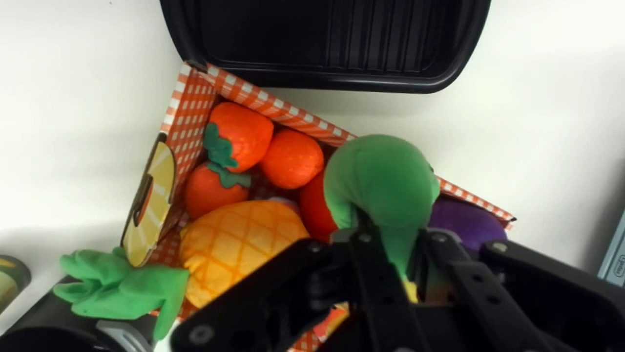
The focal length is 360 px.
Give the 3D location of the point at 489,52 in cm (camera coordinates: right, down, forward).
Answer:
(16.3, -11.7, 33.4)

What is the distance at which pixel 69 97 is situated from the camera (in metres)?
0.293

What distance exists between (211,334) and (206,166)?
0.668 feet

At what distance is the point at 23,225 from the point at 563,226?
22.13 inches

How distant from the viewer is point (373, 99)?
0.332 m

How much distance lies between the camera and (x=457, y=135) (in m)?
0.358

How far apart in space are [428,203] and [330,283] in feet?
0.187

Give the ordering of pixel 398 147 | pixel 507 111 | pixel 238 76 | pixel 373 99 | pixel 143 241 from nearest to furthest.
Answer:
pixel 398 147, pixel 143 241, pixel 238 76, pixel 373 99, pixel 507 111

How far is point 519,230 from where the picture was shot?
412 mm

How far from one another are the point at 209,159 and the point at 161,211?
0.081 meters

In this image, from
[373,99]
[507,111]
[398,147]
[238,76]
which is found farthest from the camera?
[507,111]

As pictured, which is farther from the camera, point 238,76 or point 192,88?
point 238,76

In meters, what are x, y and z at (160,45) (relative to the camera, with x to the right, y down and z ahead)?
(-0.124, -0.107, 0.290)

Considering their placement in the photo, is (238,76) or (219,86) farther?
(238,76)

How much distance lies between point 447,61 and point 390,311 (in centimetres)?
28.2

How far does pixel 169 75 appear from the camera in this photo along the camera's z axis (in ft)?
0.979

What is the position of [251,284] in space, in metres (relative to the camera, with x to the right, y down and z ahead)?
(-0.018, 0.030, 0.102)

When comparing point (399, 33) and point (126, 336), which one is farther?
point (399, 33)

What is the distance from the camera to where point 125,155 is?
12.42 inches

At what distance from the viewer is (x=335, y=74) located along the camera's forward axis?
297mm

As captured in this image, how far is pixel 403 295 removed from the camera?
9.1cm

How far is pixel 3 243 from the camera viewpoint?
325 mm

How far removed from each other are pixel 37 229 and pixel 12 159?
0.067m
